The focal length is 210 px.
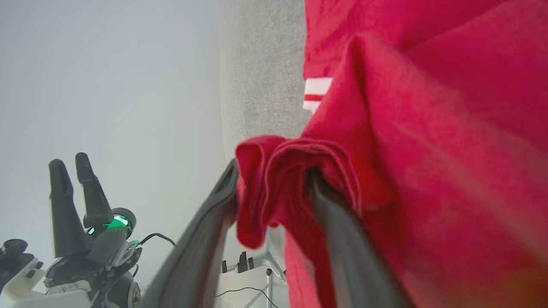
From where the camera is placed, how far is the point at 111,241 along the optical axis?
21.2 cm

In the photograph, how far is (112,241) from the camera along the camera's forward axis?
21.5 centimetres

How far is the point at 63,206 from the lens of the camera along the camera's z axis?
7.00 inches

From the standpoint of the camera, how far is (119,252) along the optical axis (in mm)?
208

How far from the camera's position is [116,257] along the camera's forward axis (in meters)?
0.200
